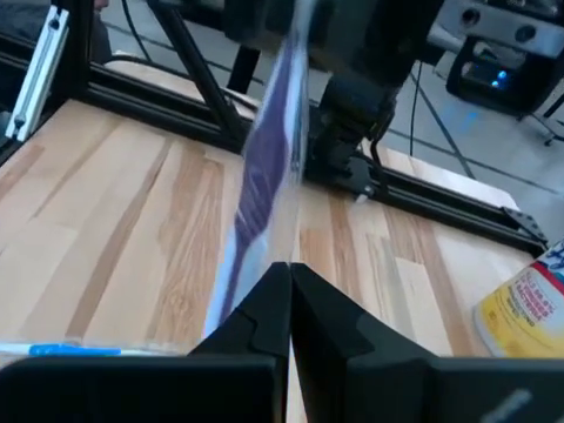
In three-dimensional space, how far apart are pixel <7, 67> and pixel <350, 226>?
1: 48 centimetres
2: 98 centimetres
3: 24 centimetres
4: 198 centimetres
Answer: 1: 48 centimetres
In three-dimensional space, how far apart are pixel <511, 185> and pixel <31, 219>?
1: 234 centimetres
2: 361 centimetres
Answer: 2: 361 centimetres
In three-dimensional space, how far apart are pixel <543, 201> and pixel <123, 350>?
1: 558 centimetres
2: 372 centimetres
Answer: 2: 372 centimetres
